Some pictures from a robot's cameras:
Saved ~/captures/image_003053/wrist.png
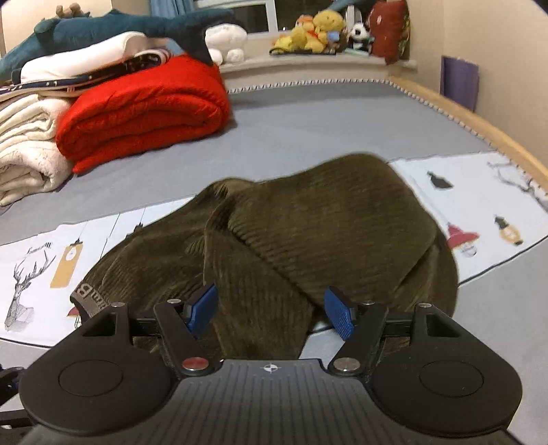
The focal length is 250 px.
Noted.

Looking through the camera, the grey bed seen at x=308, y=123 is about seventy-one centimetres away.
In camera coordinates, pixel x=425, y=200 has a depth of forty-one centimetres.
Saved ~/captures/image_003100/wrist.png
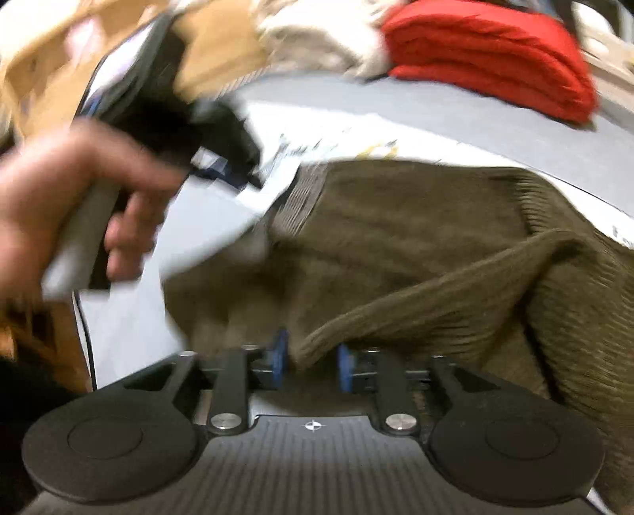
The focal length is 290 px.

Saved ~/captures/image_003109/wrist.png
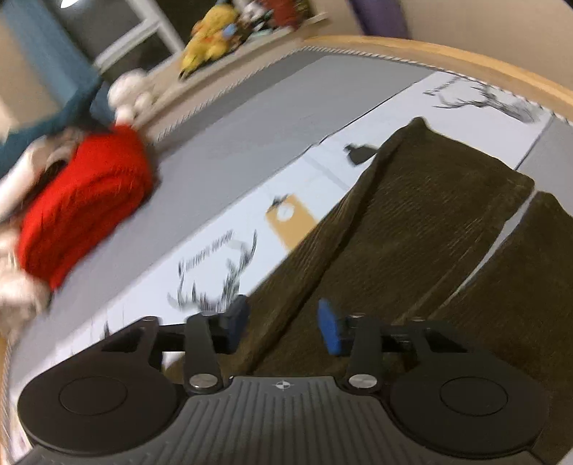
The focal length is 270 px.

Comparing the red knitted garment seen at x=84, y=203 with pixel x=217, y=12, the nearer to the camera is the red knitted garment seen at x=84, y=203.
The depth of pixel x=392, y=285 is twenty-seven centimetres.
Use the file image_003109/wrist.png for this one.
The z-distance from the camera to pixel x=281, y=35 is one hundred centimetres.
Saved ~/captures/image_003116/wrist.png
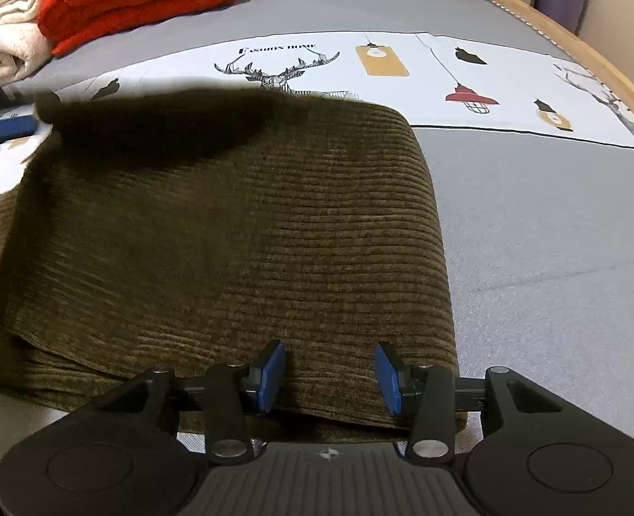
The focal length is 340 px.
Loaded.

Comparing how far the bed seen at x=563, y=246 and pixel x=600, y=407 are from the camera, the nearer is pixel x=600, y=407.
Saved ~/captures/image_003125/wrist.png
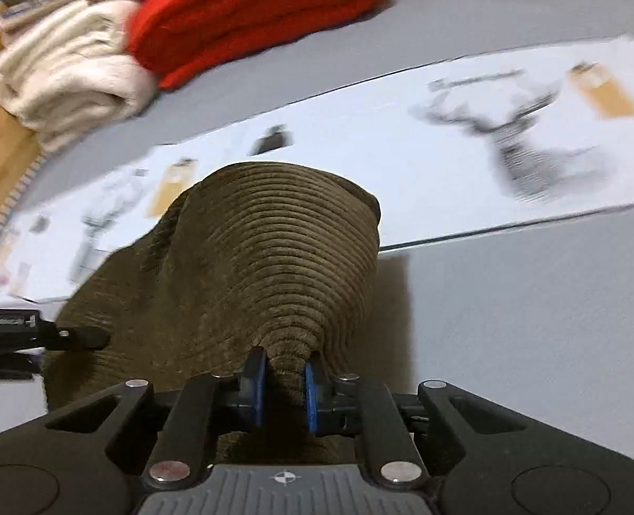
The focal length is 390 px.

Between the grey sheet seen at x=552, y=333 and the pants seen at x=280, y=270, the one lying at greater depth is the grey sheet.
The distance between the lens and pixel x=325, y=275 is fifteen centimetres.
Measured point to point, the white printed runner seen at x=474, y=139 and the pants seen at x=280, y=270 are thirty-two centimetres apart.
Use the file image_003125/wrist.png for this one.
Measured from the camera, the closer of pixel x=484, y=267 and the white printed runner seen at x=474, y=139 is pixel x=484, y=267.
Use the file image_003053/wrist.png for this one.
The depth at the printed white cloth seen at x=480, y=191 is forty-one centimetres.
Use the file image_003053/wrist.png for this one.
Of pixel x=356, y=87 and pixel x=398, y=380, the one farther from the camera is pixel x=356, y=87.
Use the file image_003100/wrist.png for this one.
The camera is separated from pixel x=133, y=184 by fourteen centimetres.
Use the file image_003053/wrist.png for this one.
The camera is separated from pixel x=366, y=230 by twenty-two centimetres.
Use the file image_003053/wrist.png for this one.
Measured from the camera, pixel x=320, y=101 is eighty-six centimetres away.
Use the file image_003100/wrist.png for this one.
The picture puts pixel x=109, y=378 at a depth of thirty centimetres.
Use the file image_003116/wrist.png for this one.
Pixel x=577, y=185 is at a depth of twenty-nine centimetres.
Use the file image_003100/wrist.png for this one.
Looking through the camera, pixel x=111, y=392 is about six centimetres away.
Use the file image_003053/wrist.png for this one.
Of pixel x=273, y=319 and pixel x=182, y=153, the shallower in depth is pixel x=273, y=319.
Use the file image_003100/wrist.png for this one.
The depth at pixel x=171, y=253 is forty-two centimetres.
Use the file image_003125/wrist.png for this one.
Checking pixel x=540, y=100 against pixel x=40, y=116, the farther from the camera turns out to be pixel x=40, y=116.
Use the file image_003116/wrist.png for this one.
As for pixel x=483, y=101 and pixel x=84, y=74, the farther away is pixel x=84, y=74.
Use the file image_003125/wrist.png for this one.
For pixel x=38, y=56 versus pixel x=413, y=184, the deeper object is pixel x=38, y=56.
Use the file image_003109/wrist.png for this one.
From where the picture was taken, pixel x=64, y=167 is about sixty-three centimetres away.
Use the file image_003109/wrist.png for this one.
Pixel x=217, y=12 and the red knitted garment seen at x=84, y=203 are one hundred seven centimetres apart.
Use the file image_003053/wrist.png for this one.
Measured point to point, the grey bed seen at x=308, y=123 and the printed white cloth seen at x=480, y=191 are fifty centimetres apart.
